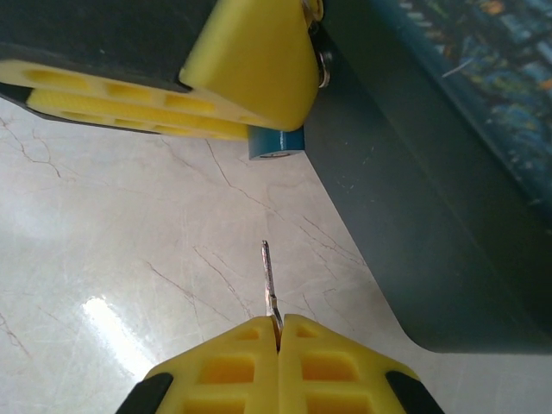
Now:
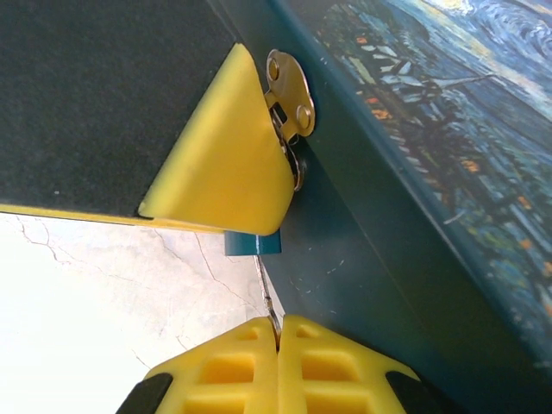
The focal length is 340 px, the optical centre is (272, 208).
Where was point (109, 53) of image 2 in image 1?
out of view
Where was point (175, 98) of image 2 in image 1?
out of view
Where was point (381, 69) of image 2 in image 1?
out of view
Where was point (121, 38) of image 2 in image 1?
out of view
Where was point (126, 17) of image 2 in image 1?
out of view
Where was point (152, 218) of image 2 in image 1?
moved
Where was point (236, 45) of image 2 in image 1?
out of view
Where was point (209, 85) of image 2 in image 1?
out of view
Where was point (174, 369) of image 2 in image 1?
on the gripper
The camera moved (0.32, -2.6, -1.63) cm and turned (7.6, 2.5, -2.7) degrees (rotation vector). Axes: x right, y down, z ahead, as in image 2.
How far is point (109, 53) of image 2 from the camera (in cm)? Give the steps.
In image 1: out of view, so can't triangulate
Depth ~ 4.8 cm
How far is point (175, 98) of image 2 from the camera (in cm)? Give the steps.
In image 1: out of view, so can't triangulate
Depth ~ 5.3 cm
